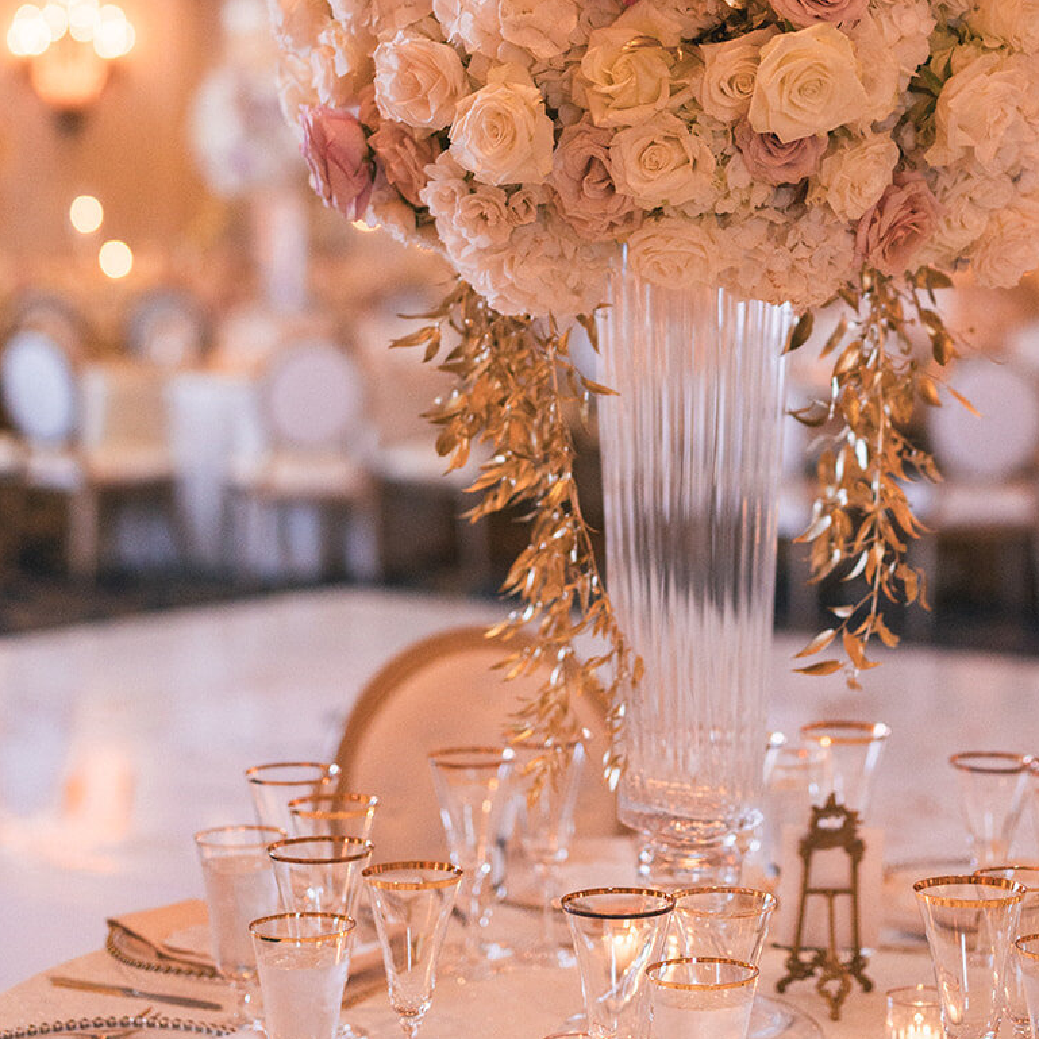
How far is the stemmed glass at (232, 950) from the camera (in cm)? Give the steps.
Opposite edges: (222, 825), (250, 1022)
True span ~ 16.1 cm
Span in pixels = sqrt((250 - 222)**2 + (1022 - 825)**2) = 199 px
Focal length ~ 2280 px
Distance = focal length * true span / span in pixels = 2280 * 16.1 / 199 = 184.5 cm
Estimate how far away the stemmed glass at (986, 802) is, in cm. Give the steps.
Opposite edges: (990, 751), (990, 865)
True span ~ 10.1 cm
Span in pixels = 865 - 751 = 114 px
Distance = focal length * true span / span in pixels = 2280 * 10.1 / 114 = 202.0 cm
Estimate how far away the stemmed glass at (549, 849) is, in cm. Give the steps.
Opposite edges: (549, 738), (549, 965)
True span ~ 20.8 cm
Span in pixels = 965 - 738 = 227 px
Distance = focal length * true span / span in pixels = 2280 * 20.8 / 227 = 208.9 cm
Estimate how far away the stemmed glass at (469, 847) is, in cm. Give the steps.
Opposite edges: (471, 747), (471, 980)
True span ~ 20.4 cm
Span in pixels = 980 - 747 = 233 px
Distance = focal length * true span / span in pixels = 2280 * 20.4 / 233 = 199.6 cm
